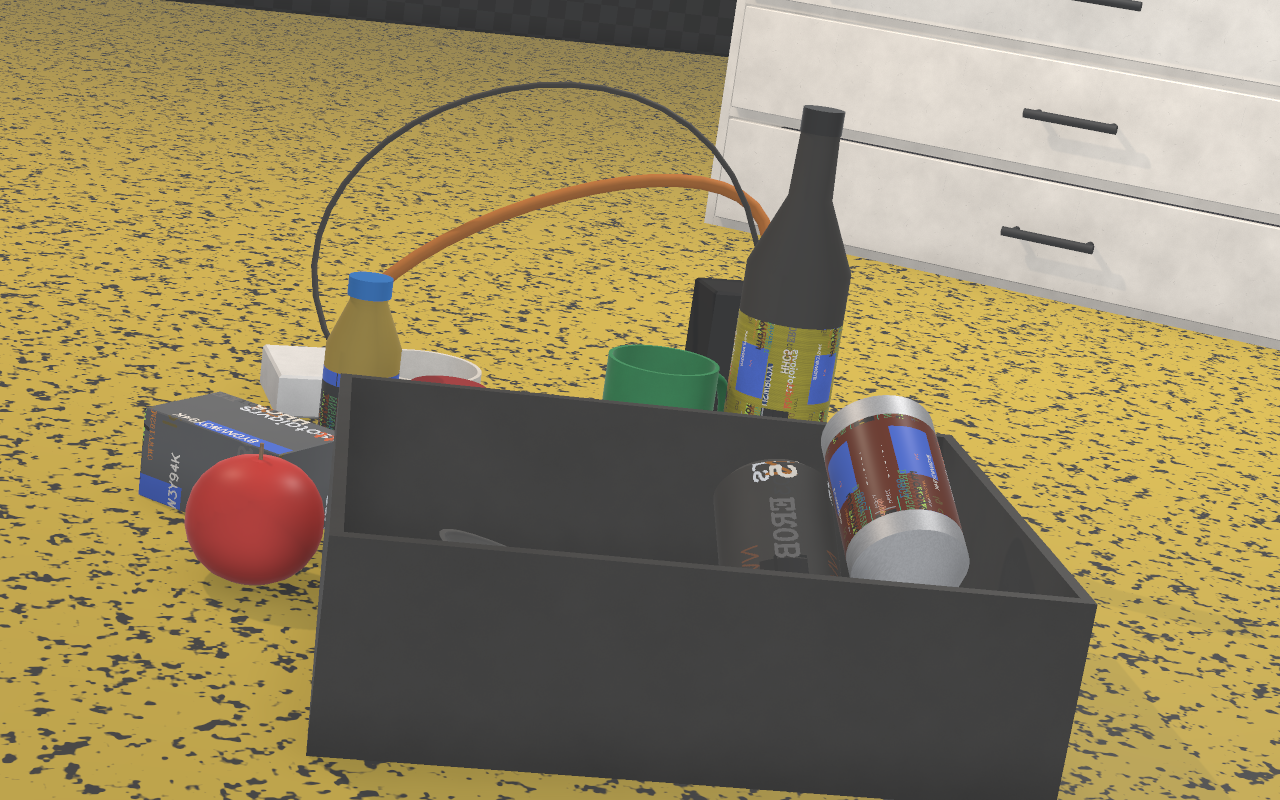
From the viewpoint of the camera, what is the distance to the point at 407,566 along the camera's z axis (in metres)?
1.061

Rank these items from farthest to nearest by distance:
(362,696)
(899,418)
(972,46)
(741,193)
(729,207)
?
(729,207) > (972,46) > (741,193) > (899,418) > (362,696)

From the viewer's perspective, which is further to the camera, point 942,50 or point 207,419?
point 942,50

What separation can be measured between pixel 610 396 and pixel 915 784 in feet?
1.582

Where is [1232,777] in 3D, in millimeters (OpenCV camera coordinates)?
(341, 217, 1220)

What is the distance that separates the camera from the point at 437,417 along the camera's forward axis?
4.414 ft

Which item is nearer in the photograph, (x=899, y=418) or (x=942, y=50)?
(x=899, y=418)

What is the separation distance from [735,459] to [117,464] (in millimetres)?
438

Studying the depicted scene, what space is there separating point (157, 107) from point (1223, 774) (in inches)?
82.50

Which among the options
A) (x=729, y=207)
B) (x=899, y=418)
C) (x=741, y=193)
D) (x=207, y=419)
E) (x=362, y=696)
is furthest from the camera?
(x=729, y=207)

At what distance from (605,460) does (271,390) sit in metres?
0.397

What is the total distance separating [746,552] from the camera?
3.838 ft

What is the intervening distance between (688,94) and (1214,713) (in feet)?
8.910

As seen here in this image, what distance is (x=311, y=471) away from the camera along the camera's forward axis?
1.381 metres

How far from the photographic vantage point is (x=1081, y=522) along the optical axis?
166.0cm

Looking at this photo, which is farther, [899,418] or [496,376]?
[496,376]

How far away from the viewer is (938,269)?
2560mm

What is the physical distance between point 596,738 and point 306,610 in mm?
251

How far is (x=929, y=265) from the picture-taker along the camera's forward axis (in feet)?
8.411

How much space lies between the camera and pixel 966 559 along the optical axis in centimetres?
116.7

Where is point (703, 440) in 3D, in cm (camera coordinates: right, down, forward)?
(4.1, 2.6, 137.0)

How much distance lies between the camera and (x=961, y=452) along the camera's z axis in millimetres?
1359

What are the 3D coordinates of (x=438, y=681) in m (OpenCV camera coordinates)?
(-0.103, 0.143, 1.080)
